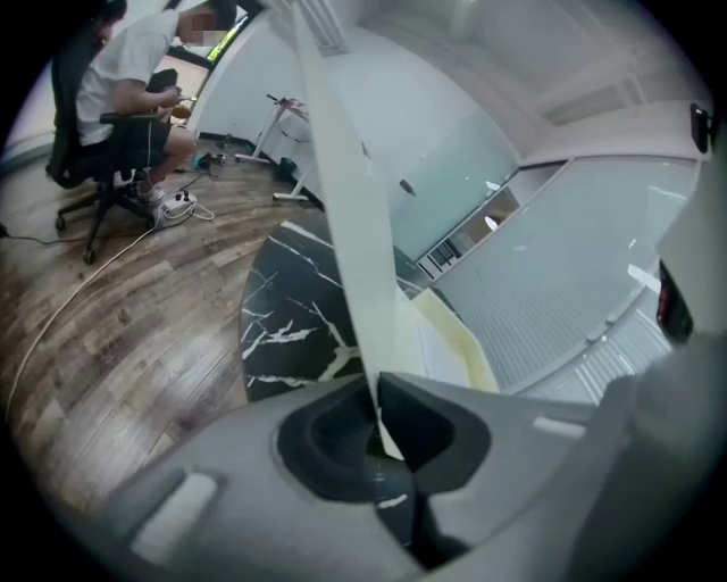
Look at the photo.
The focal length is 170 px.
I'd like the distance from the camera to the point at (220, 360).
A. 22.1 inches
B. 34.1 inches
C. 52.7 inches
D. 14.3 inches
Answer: A.
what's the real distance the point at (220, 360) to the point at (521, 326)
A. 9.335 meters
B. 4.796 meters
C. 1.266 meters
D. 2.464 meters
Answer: C.
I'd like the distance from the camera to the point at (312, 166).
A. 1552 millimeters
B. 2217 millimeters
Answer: A.
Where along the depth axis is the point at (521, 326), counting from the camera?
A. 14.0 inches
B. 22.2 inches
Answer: B.
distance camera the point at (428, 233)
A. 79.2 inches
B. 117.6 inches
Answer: A.
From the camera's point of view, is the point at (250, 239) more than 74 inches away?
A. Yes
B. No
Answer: B.
